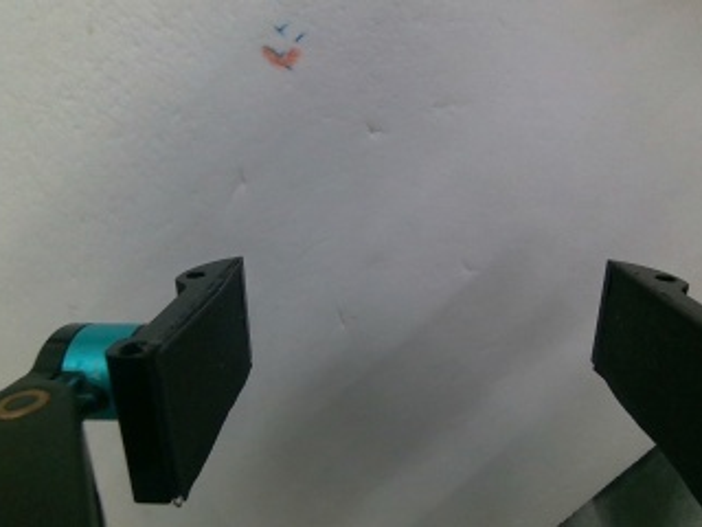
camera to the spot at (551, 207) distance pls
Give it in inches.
5 inches
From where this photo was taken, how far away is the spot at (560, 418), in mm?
130 millimeters
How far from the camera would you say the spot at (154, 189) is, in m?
0.13 meters
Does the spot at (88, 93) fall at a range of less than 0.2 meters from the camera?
yes
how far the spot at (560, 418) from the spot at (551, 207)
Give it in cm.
6 centimeters
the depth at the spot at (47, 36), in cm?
13 centimeters
